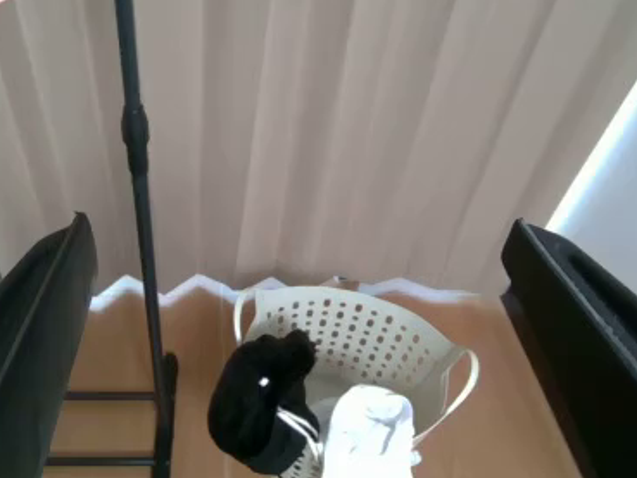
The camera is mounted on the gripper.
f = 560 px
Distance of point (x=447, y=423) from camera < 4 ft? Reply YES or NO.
NO
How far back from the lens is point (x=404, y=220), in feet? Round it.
5 ft
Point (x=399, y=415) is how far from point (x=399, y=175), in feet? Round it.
2 ft
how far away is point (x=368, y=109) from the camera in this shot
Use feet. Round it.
4 ft
